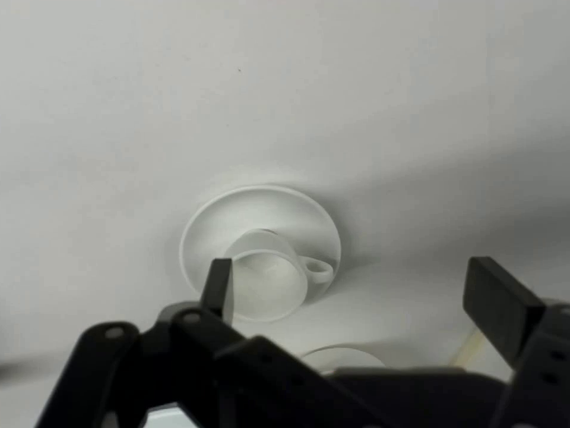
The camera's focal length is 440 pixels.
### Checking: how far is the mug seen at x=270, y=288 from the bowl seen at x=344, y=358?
11.7 cm

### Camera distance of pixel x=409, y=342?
40.1 cm

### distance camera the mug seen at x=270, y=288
32.6 cm

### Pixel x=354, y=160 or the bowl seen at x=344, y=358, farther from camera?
the bowl seen at x=344, y=358

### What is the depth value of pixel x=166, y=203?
31.4 cm

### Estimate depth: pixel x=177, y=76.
27.1 cm

